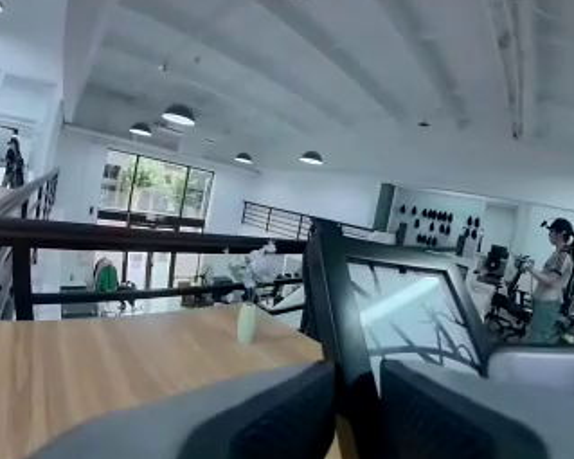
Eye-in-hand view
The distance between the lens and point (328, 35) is 3.68 m.
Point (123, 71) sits 5.55 m from the camera.
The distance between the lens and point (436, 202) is 5.84 m.
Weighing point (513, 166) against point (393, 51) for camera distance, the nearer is point (393, 51).
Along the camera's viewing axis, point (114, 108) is 6.80 m out.
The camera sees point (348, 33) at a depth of 3.47 m.
